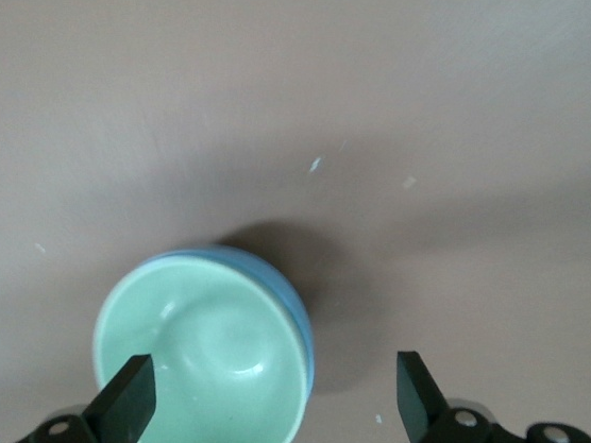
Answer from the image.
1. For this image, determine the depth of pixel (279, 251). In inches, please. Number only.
11.4
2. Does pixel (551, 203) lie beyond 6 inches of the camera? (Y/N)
Y
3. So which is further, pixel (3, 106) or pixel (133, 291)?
pixel (3, 106)
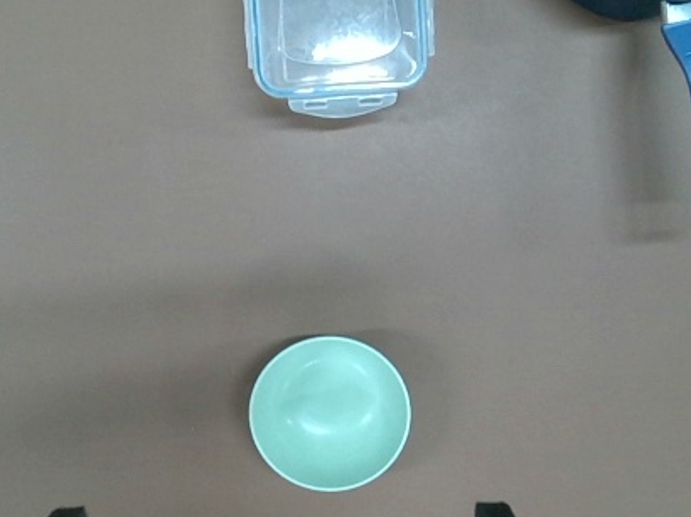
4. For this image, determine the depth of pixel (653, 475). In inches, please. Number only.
23.8
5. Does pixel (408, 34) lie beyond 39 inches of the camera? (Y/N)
N
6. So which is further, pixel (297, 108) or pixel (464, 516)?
pixel (464, 516)
